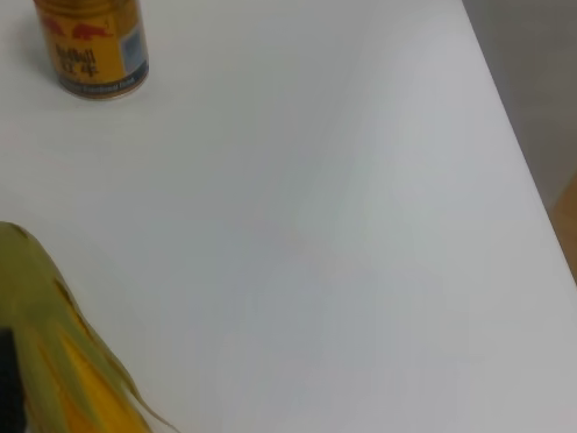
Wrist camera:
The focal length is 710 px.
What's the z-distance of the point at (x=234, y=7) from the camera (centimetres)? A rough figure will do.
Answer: Maybe 60 centimetres.
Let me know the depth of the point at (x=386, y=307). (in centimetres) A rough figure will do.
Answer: Looks like 43 centimetres.
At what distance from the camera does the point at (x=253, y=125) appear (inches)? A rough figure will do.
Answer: It's roughly 20 inches from the lens.
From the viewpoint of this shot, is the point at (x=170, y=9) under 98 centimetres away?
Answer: Yes.
